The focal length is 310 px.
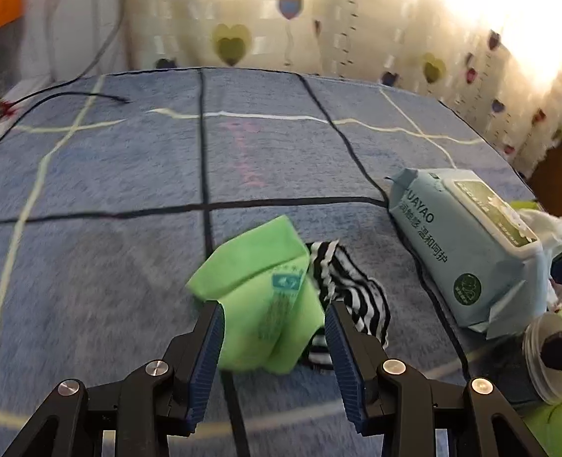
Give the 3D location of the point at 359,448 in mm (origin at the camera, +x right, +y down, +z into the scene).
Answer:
(46, 124, 136)

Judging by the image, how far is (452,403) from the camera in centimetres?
6.4

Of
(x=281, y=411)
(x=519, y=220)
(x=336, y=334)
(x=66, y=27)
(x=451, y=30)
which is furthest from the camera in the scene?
(x=451, y=30)

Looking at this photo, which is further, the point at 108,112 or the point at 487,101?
the point at 487,101

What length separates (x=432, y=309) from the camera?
0.686ft

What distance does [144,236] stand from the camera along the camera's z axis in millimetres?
204

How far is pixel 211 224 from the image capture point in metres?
0.22

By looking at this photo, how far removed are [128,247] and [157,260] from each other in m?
0.03

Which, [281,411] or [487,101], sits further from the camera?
[487,101]

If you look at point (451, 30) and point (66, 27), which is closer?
point (66, 27)

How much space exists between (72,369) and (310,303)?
0.14 metres

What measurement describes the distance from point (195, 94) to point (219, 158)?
145 mm

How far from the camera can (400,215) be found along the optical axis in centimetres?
25.4

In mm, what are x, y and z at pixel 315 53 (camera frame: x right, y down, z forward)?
(65, -324, 496)

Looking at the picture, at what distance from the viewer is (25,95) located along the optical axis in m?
0.34

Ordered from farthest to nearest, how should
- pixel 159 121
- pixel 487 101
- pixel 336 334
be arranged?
pixel 487 101
pixel 159 121
pixel 336 334

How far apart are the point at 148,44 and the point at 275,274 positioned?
0.42 m

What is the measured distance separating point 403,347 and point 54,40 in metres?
0.70

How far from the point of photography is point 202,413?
0.07 metres

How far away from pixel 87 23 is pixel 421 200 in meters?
0.61

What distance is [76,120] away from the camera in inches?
11.26

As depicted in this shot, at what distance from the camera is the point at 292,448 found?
0.13 meters

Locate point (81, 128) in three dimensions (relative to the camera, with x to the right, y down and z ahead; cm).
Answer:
(-22.3, -11.4, 27.6)
